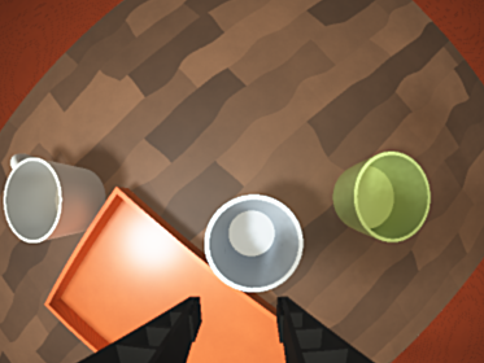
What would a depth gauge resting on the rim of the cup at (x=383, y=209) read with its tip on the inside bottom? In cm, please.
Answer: 6.0
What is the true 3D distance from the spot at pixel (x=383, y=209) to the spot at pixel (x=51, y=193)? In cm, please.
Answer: 36.5
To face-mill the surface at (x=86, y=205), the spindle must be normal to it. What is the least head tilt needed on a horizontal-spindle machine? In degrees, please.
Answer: 1
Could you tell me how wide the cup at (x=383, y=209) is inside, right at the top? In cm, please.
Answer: 7.2
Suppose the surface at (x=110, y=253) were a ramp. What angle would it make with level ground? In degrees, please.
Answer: 0
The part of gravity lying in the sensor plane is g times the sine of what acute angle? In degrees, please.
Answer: 4
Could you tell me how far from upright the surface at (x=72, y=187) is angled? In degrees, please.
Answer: 1
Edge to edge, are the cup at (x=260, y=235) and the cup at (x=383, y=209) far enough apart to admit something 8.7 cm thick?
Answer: No.
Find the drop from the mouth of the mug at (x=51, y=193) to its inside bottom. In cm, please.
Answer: 8.4
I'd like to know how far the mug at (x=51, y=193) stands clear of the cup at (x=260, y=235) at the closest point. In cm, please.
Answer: 12.3
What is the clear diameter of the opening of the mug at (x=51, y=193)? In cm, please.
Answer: 6.9
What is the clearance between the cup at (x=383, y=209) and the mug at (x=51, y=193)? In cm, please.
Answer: 23.7
